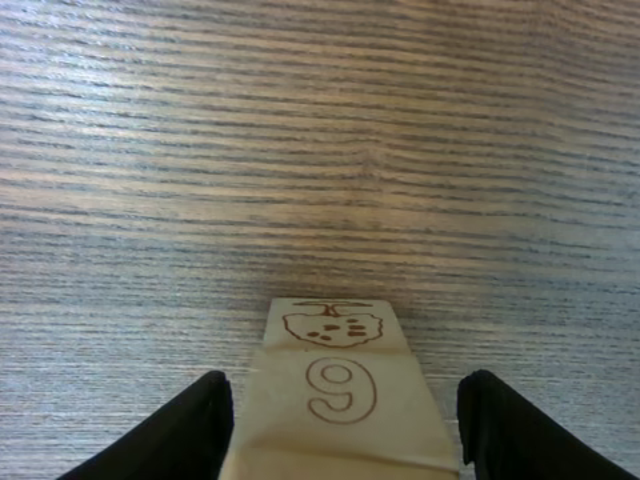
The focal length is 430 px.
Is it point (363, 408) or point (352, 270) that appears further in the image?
point (352, 270)

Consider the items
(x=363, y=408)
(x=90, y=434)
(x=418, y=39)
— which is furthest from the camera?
(x=90, y=434)

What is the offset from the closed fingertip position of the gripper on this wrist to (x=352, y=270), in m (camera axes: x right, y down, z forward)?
(0.002, -0.026, 0.017)

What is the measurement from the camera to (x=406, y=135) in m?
0.104

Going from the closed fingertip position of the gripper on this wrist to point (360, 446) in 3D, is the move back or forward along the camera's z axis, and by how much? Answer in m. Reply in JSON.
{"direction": "back", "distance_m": 0.031}

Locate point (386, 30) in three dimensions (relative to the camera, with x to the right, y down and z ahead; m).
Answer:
(0.015, -0.048, 0.099)

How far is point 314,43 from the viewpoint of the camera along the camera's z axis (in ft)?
0.327

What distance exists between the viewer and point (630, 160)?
0.106m

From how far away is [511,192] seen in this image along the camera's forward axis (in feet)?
0.353

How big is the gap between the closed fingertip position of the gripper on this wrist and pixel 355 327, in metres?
0.015

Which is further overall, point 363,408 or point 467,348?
point 467,348

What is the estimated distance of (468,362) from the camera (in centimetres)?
11.9

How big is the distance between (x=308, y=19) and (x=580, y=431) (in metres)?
0.138

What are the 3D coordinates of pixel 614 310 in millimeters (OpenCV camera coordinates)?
(83, 20, 115)

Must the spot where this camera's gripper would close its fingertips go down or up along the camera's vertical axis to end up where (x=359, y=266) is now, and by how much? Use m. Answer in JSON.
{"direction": "up", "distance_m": 0.027}

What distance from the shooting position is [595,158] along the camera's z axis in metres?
0.105

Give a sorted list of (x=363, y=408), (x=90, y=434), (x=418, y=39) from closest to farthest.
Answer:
(x=363, y=408), (x=418, y=39), (x=90, y=434)

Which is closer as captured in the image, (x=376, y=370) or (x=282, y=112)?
(x=376, y=370)

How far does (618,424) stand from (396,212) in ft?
0.318

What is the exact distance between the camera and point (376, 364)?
83 mm

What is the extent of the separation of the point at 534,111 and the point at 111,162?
0.103m

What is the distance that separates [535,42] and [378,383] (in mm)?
86

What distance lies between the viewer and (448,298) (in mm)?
114

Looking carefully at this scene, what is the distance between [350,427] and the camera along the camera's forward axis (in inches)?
2.65

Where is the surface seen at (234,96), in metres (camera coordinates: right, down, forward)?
(-0.020, -0.033, 0.102)

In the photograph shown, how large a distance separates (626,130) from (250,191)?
0.316 feet

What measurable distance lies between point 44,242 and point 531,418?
0.113 metres
